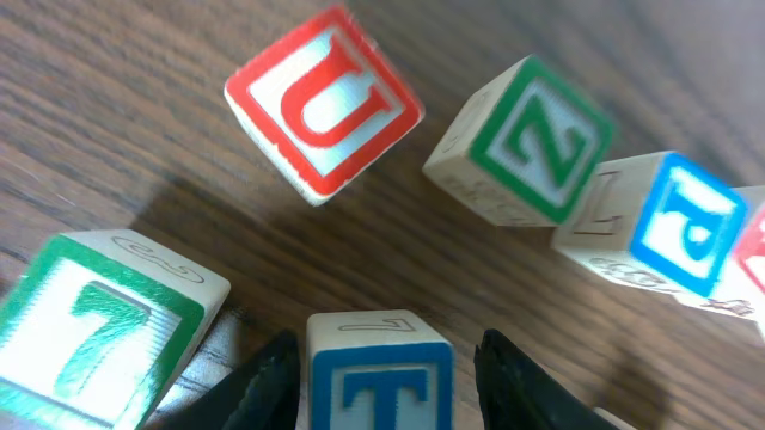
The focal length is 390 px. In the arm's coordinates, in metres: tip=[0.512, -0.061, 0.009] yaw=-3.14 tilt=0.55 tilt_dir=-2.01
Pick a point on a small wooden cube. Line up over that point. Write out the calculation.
Small wooden cube: at (380, 357)
Going straight down, the gripper lands at: (381, 352)
Gap right in the image ≈ -0.004 m
Gap up in the image ≈ 0.004 m
Image right, in the arm's axes = (cos(yaw), sin(yaw)) = (cos(-3.14), sin(-3.14)) = (-1.000, -0.002)
Image up, in the arm's axes = (-sin(yaw), cos(yaw)) = (0.002, -1.000)
Move = gap right · image right + gap up · image up = -0.004 · (-1.000, -0.002) + 0.004 · (0.002, -1.000) = (0.004, -0.004) m
New position = tip + move = (0.512, -0.061) + (0.004, -0.004) = (0.516, -0.065) m
Distance to move = √(0.004² + (-0.004)²) = 0.006 m
Already lined up (within 0.02 m)? 0.006 < 0.02, so yes
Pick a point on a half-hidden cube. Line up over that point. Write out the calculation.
Half-hidden cube: at (112, 303)
Going straight down, the gripper lands at: (381, 352)
Gap right in the image ≈ -0.053 m
Gap up in the image ≈ 0.016 m
Image right, in the arm's axes = (cos(yaw), sin(yaw)) = (cos(-3.14), sin(-3.14)) = (-1.000, -0.002)
Image up, in the arm's axes = (-sin(yaw), cos(yaw)) = (0.002, -1.000)
Move = gap right · image right + gap up · image up = -0.053 · (-1.000, -0.002) + 0.016 · (0.002, -1.000) = (0.053, -0.016) m
New position = tip + move = (0.512, -0.061) + (0.053, -0.016) = (0.565, -0.077) m
Distance to move = √(0.053² + (-0.016)²) = 0.055 m
Already lined up (within 0.02 m)? 0.055 ≥ 0.02, so no
